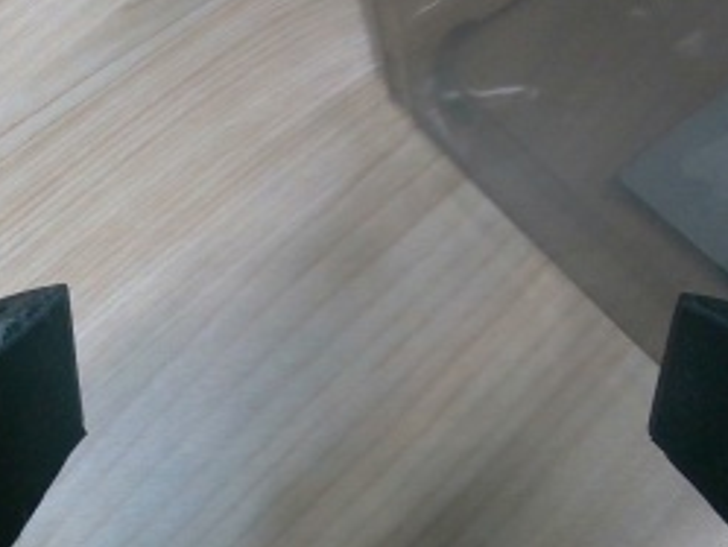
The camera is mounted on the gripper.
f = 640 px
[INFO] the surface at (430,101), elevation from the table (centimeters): 0.0
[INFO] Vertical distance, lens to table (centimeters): 14.0
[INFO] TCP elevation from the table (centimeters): 3.2
